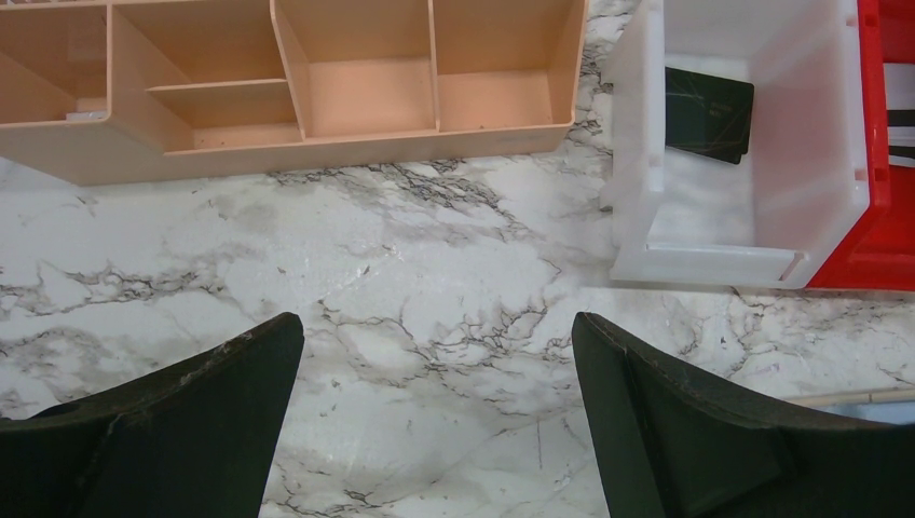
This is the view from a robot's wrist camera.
[request] The white bin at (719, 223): how far in front of the fingers, along the direction the hand points?
Options: 0.14 m | 0.24 m
[reply] 0.14 m
[request] is the white bin left of the jaws
Options: No | Yes
[reply] No
[request] How far away is the black card at (710, 101) from the hand's fingertips?
Options: 0.63 m | 0.42 m | 0.28 m
[reply] 0.28 m
